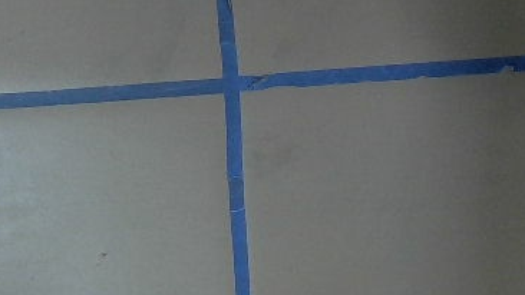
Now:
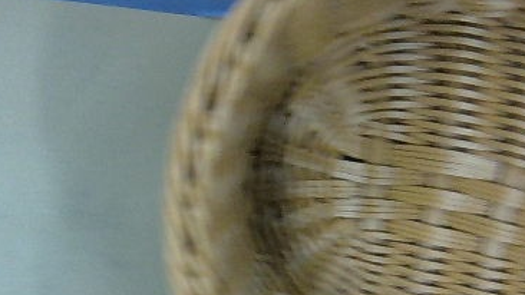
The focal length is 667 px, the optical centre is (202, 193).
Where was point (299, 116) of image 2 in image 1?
out of view
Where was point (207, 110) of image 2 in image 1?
out of view
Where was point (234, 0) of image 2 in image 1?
out of view
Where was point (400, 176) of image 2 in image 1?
out of view
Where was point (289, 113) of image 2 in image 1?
out of view
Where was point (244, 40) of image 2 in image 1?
out of view
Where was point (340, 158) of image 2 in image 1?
out of view
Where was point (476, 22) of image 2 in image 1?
out of view
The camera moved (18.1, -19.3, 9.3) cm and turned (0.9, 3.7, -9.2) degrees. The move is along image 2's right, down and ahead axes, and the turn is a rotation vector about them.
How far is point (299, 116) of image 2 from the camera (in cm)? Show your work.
Same point in image 1: out of view, so can't triangulate
Depth ~ 30.5 cm
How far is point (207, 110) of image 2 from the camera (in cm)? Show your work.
Same point in image 1: out of view, so can't triangulate
Depth ~ 24.3 cm
